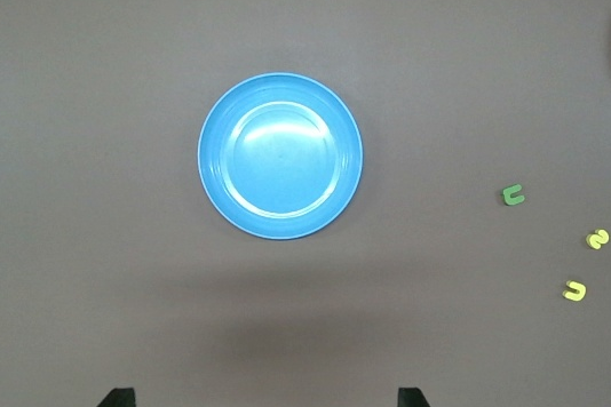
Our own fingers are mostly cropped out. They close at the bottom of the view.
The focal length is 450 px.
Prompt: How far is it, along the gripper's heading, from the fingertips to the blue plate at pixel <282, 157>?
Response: 39.8cm

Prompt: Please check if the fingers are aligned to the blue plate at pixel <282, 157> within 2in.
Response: No

